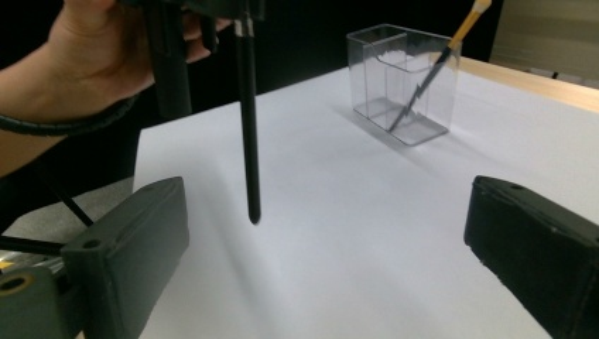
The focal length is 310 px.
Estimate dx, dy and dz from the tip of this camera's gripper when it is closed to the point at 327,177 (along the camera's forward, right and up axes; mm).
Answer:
(209, 21, 1)

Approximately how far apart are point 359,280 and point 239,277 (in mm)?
93

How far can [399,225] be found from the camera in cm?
25.3

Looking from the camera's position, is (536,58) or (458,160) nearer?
(458,160)

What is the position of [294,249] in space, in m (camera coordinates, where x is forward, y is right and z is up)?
(0.253, -0.003, -0.065)

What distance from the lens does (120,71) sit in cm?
23.1

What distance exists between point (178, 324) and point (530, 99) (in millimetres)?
443

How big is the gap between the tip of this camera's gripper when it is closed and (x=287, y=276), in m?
0.14

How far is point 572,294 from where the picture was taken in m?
0.06

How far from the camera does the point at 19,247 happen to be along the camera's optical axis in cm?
124.7

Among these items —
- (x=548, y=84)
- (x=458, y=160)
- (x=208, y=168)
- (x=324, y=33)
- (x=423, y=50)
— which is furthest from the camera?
(x=324, y=33)

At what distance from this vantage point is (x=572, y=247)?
2.37 inches

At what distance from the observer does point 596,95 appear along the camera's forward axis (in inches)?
15.01

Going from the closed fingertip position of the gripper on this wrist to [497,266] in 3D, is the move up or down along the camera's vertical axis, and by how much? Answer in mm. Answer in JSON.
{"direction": "down", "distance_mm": 18}

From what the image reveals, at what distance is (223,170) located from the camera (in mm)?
367

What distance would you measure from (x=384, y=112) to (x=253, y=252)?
0.709 ft

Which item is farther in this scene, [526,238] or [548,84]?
[548,84]

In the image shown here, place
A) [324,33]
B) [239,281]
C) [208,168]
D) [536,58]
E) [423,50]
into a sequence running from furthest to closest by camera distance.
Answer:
[536,58] → [324,33] → [208,168] → [423,50] → [239,281]

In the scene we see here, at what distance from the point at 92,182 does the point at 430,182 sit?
1.63 meters

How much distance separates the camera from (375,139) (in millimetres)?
362

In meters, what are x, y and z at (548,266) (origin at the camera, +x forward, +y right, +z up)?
(0.066, 0.054, -0.021)

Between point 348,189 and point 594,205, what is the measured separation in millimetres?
190

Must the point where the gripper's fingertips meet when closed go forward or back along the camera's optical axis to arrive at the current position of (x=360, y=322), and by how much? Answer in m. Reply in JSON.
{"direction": "forward", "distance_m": 0.083}

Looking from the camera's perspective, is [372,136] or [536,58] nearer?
[372,136]

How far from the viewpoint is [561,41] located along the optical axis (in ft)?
3.83

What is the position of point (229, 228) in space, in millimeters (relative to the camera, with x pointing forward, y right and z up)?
(287, -64, -54)

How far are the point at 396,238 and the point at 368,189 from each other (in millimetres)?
63
